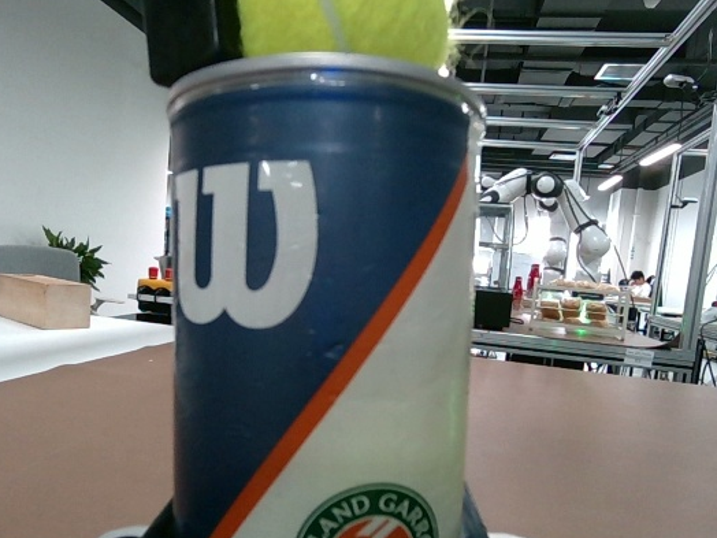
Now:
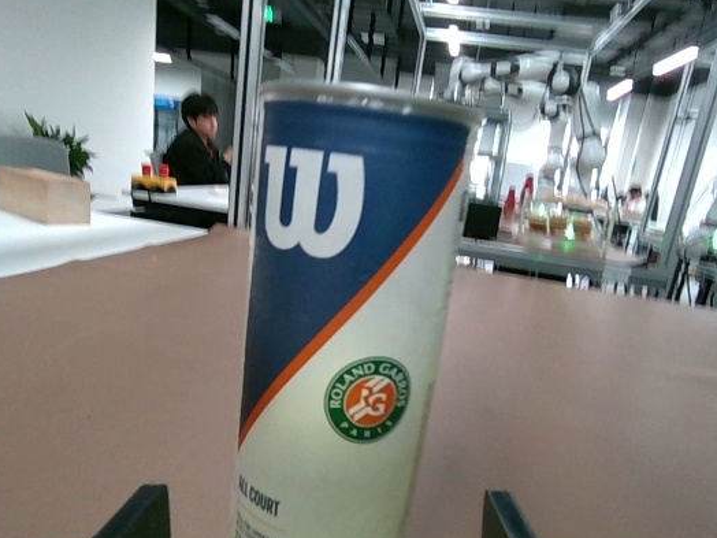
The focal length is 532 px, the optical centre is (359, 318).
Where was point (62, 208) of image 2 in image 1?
[61, 312]
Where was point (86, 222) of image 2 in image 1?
[85, 326]
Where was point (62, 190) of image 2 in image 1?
[62, 295]
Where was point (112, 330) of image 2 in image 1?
[91, 443]
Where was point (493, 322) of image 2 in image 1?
[520, 417]
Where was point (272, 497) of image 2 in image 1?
out of view
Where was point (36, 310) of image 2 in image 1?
[7, 422]
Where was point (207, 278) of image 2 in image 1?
hidden
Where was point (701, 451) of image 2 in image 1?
out of view
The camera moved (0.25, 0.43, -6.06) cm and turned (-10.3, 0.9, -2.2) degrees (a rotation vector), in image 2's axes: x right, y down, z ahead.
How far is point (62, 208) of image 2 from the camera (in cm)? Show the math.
In image 1: (61, 312)
Lens distortion: small
With the camera's turn undone = (61, 312) rotated by (10.3, -0.9, 2.2) degrees = (46, 203)
Disparity in x = 46 - 62 = -16 px
Pixels from centre = 46 - 359 = -313 px
Depth = (focal length · move right - pixels from centre · move ahead) / disparity = (532 · 0.25 - (-313) · (-6.06)) / (-16) = (133 - 1896.78) / (-16) = -1763.78 / (-16) = 110.2 cm
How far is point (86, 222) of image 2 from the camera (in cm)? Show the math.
In image 1: (85, 326)
Lens distortion: small
With the camera's turn undone = (85, 326) rotated by (10.3, -0.9, 2.2) degrees = (72, 218)
Disparity in x = 72 - 86 = -14 px
Pixels from centre = 72 - 359 = -287 px
Depth = (focal length · move right - pixels from centre · move ahead) / disparity = (532 · 0.25 - (-287) · (-6.06)) / (-14) = (133 - 1739.22) / (-14) = -1606.22 / (-14) = 114.7 cm
